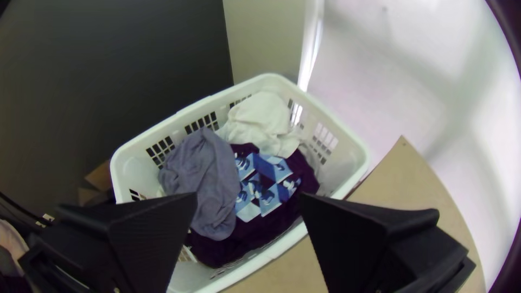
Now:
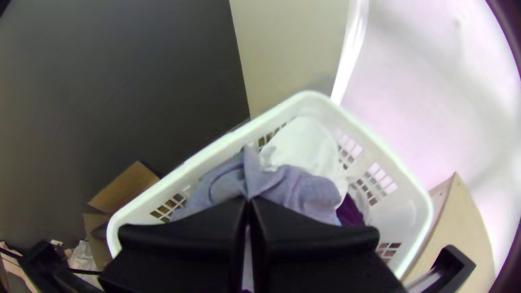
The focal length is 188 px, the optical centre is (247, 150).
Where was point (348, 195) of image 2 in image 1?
[298, 150]
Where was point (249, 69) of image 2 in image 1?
[238, 66]
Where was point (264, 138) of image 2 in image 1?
[233, 103]
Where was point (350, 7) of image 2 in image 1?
[308, 13]
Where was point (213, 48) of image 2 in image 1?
[208, 46]
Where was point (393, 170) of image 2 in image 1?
[332, 125]
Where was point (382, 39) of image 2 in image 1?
[332, 35]
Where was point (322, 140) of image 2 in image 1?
[277, 107]
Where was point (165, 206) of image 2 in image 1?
[156, 143]
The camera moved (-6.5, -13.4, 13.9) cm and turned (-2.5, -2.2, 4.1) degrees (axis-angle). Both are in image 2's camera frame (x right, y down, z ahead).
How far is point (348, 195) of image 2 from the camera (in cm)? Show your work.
Same point in image 1: (298, 150)
Lens distortion: too large to triangulate
Estimated depth ≈ 37.5 cm
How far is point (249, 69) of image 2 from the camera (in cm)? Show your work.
Same point in image 1: (238, 66)
Lens distortion: too large to triangulate
Estimated depth ≈ 91.1 cm
